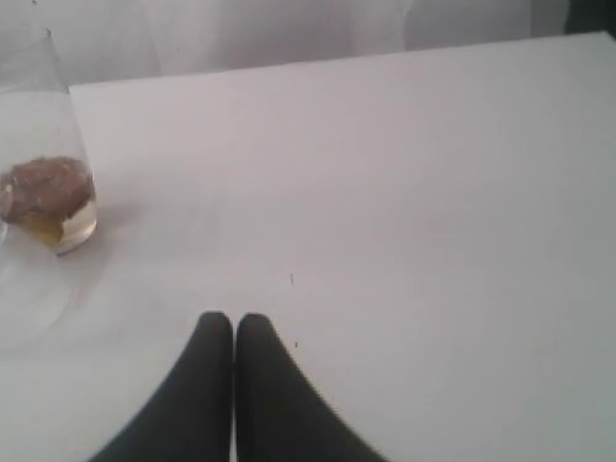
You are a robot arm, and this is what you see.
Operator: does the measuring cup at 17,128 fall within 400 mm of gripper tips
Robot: Yep
